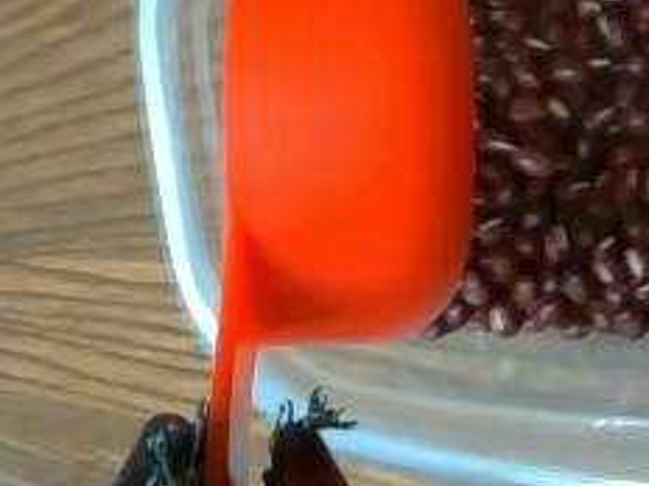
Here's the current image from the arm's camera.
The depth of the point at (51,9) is 0.29 m.
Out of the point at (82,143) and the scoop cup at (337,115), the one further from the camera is the point at (82,143).
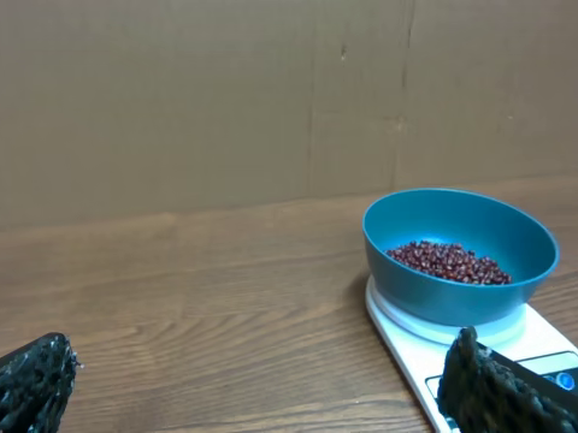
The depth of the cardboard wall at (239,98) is 0.56 m.
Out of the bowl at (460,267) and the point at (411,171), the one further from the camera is the point at (411,171).
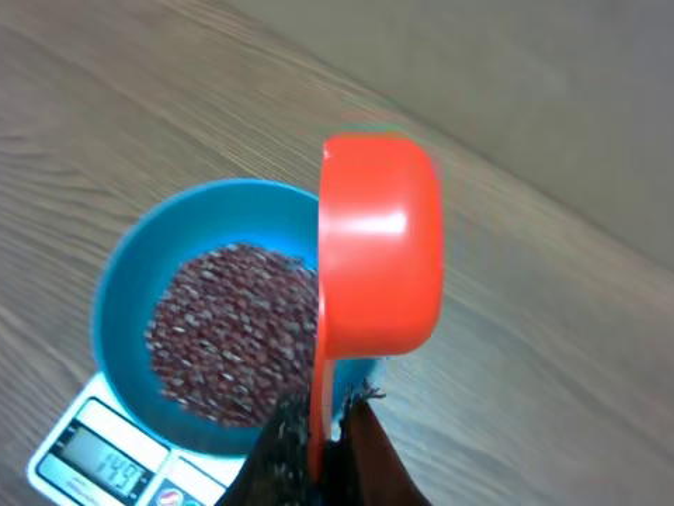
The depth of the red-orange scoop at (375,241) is 0.08 m.
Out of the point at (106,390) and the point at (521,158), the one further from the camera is the point at (521,158).
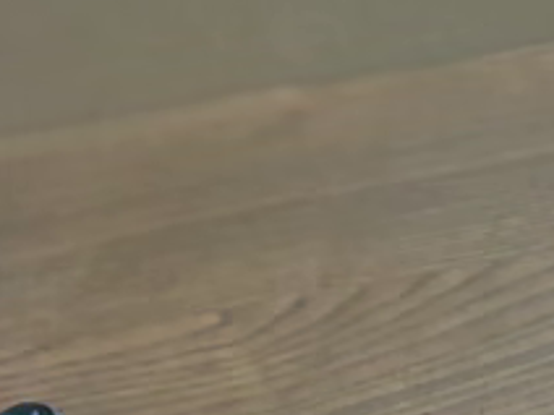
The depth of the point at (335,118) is 0.56 m.
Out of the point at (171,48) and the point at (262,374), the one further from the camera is the point at (171,48).
